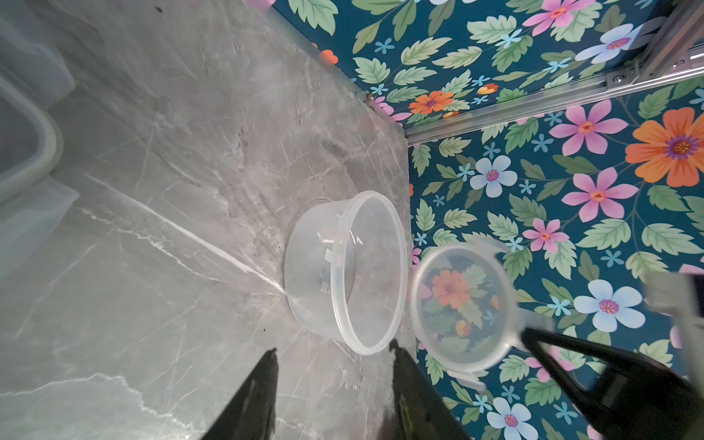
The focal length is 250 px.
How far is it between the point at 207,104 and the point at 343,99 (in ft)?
0.700

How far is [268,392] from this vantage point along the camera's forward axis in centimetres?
7.9

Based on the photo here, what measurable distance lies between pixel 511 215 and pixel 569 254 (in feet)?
0.396

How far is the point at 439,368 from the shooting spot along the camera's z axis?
0.601 m

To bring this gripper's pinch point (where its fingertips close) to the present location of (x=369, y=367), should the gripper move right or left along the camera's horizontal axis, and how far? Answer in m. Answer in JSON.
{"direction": "right", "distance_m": 0.046}

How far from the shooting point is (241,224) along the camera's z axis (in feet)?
0.711

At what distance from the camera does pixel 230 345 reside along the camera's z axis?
8.04 inches

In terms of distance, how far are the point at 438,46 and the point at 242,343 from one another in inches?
17.15

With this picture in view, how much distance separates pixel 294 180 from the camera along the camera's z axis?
274 millimetres

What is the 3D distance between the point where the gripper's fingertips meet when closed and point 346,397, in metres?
0.293

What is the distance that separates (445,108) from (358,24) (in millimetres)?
303

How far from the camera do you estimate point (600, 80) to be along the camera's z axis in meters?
0.444

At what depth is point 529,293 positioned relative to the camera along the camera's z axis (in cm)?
52.4

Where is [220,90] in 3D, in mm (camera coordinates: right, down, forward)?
(-102, -104, 207)

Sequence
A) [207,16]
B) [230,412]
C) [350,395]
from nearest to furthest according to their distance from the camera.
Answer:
[230,412]
[207,16]
[350,395]

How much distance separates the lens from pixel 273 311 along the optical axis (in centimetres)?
24.2

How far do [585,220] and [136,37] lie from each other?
694 mm

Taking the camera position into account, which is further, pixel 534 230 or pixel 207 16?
pixel 534 230

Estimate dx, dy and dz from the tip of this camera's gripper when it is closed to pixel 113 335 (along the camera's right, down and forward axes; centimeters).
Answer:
(-13.4, 1.2, 5.0)

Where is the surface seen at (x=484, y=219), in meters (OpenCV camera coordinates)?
(0.333, -0.004, 0.565)

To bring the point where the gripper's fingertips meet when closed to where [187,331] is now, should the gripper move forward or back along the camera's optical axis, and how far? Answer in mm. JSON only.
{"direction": "forward", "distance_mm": 82}

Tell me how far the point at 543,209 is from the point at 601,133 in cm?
15.6

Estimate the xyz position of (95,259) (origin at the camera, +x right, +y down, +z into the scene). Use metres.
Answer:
(-0.140, 0.020, 0.140)

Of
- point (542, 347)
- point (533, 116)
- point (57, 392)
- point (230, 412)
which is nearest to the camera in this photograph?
point (230, 412)

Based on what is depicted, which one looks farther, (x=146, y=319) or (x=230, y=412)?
(x=146, y=319)

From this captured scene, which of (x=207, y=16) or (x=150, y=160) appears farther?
(x=207, y=16)

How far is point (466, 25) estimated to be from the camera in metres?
0.327
